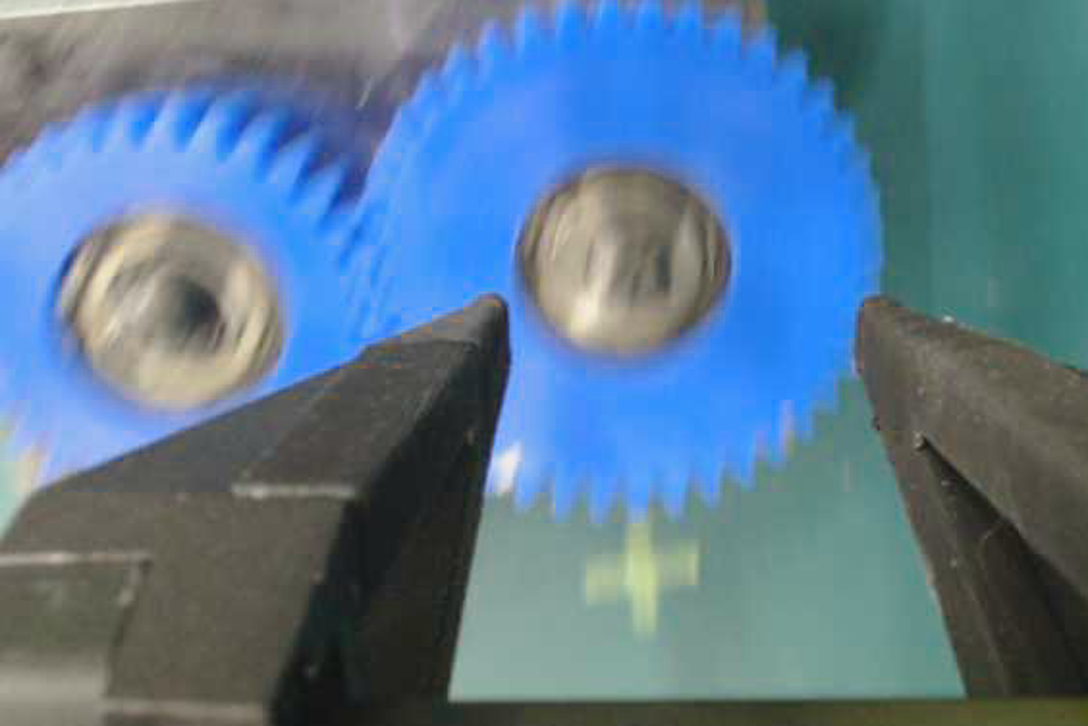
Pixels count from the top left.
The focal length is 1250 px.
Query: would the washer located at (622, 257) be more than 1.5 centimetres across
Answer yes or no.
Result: Yes
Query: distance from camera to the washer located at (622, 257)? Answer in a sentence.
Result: The distance from the camera to the washer located at (622, 257) is 0.184 metres.
